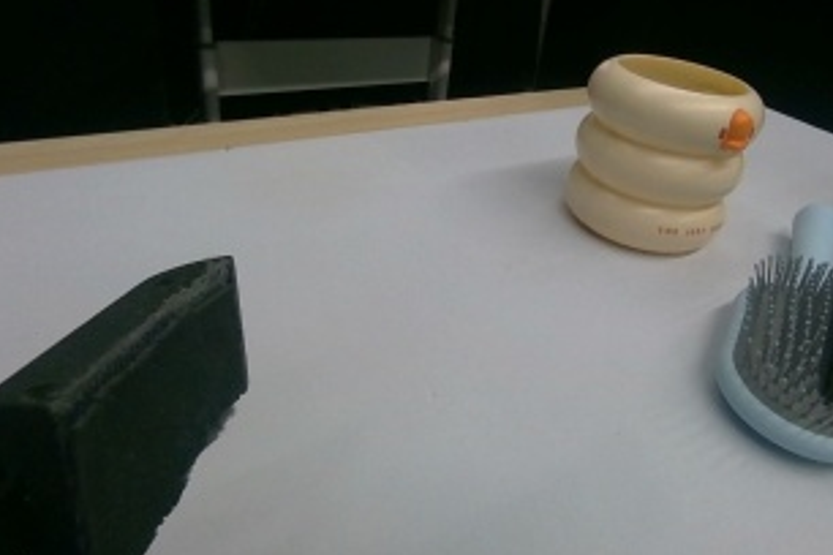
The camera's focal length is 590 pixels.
Compute the norm of the vector from the cream holder at (662, 156) to the hairbrush at (779, 363). In inches, please. Round it. Return JSON.
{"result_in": 5}
Let me know whether the cream holder at (662, 156) exceeds 9 in in width. Return JSON.
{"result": false}
The cream holder at (662, 156) — depth? In inches, please. Round it. Return JSON.
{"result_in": 13}
